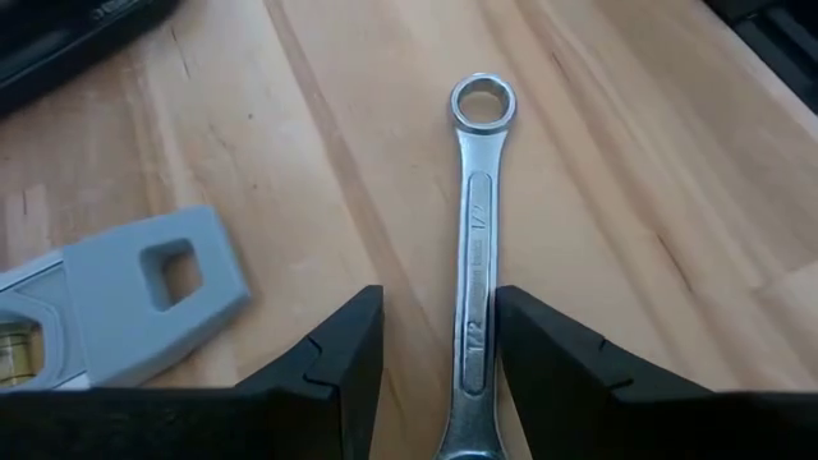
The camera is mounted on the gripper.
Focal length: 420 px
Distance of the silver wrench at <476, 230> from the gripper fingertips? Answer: About 2.1 cm.
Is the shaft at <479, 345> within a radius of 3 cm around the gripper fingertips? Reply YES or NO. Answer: YES.
